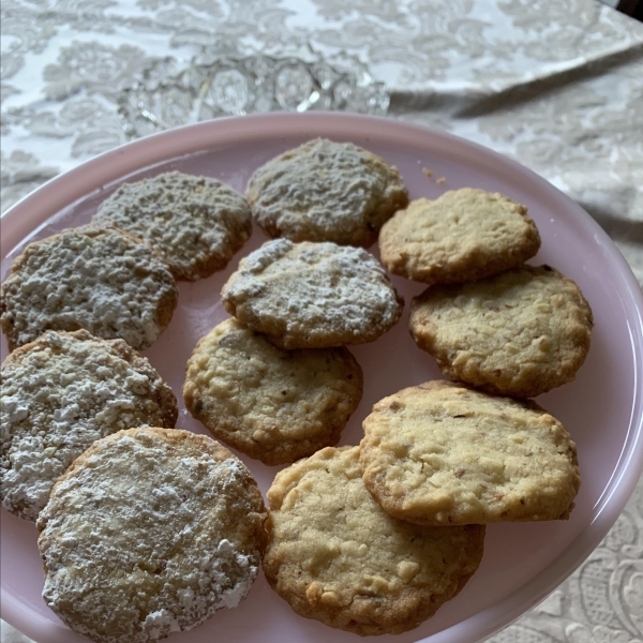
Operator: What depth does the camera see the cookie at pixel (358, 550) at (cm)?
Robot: About 33.9cm.
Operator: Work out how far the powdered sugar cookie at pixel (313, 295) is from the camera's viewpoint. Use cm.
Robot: About 38.4cm.
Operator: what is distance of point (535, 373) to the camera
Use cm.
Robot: About 36.6cm.
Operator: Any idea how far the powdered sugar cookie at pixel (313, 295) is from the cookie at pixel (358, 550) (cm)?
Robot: About 9.5cm.
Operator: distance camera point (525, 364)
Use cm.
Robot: About 36.6cm.
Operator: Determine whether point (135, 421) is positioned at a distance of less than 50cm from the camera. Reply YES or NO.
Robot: YES.
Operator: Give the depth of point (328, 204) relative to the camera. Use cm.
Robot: About 41.9cm.
